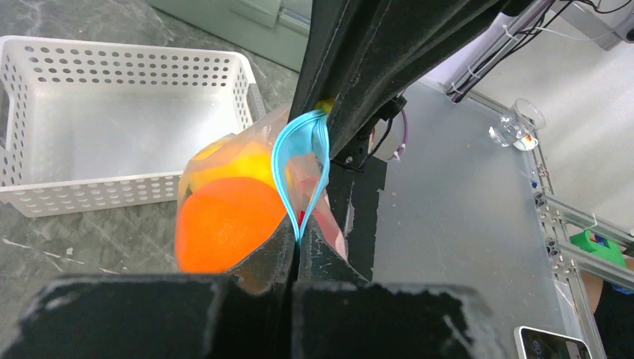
### Consider two claims. First: the food located at (225, 225) is farther from the lens than the zipper located at (279, 160). Second: the zipper located at (279, 160) is farther from the lens than the food located at (225, 225). Which one is correct, the second claim or the first claim?
the first claim

### Considering only the zipper located at (279, 160) and the food located at (225, 225), is the food located at (225, 225) in the background or the foreground?
the background

